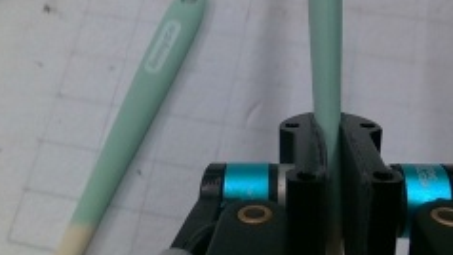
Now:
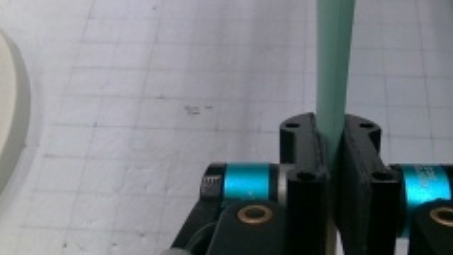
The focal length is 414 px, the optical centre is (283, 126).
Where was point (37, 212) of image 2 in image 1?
out of view
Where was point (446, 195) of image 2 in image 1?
on the gripper
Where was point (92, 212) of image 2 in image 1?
out of view
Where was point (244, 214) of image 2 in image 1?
on the gripper
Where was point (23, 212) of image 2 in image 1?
out of view
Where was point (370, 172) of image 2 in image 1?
on the gripper
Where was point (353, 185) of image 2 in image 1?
on the gripper
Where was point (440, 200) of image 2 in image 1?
on the gripper
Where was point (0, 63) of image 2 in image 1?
out of view
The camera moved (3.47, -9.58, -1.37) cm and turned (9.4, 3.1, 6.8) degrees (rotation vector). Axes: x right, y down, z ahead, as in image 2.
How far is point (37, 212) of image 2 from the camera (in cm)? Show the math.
Match in image 1: out of view, so can't triangulate
Depth ≈ 21.3 cm
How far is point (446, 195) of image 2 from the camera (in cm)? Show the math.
Match in image 1: it moves with the camera, so can't triangulate
Depth ≈ 8.2 cm
